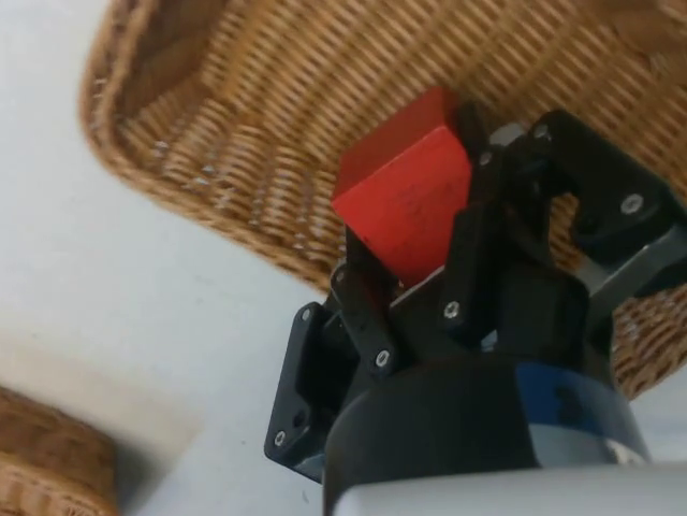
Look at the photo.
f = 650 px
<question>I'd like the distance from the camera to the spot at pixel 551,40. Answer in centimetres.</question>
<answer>Approximately 27.8 cm</answer>
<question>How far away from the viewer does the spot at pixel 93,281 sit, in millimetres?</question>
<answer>Approximately 408 mm</answer>
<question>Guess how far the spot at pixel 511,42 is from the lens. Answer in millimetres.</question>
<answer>Approximately 279 mm</answer>
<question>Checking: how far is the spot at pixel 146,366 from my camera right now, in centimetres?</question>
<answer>Approximately 45.5 cm</answer>
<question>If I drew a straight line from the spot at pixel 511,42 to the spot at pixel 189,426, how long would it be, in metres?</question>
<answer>Approximately 0.357 m</answer>
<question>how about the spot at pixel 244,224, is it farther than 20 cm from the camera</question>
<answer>Yes</answer>
